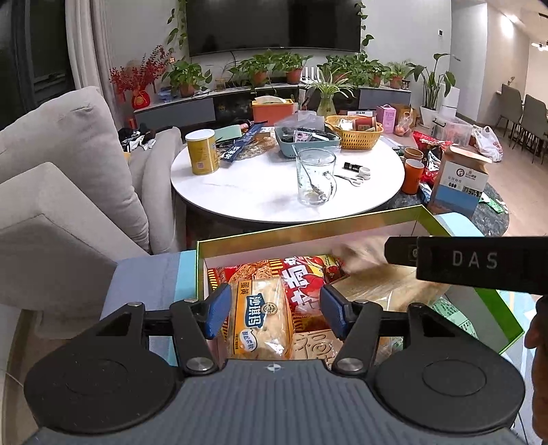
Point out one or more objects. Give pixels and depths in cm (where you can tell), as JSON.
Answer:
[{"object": "clear-wrapped tan loaf", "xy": [387, 284]}, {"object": "yellow-labelled pastry packet", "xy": [260, 318], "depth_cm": 17.0}, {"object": "red crinkly noodle bag", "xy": [305, 274], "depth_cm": 24.6}, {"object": "green-rimmed cardboard box", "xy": [308, 226], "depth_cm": 26.9}]

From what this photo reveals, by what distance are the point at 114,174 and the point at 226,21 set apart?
81.96 inches

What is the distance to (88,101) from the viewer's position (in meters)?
0.255

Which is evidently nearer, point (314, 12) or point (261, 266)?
point (261, 266)

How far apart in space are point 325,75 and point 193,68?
1216mm

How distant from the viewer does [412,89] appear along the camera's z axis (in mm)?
2251

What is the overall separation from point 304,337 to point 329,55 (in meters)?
2.567

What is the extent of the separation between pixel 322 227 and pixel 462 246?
0.195m

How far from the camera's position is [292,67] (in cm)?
192.8

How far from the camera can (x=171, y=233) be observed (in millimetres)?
603

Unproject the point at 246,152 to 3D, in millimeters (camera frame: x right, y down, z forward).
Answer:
(-89, -250, 802)

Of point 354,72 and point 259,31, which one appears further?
point 354,72

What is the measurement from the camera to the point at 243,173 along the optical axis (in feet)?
2.333

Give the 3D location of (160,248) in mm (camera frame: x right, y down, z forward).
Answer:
(-271, 45, 571)

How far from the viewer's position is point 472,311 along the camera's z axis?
0.210 metres

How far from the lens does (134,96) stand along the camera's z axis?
170.6 cm

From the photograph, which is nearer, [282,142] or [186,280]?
[186,280]

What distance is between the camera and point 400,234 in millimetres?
304
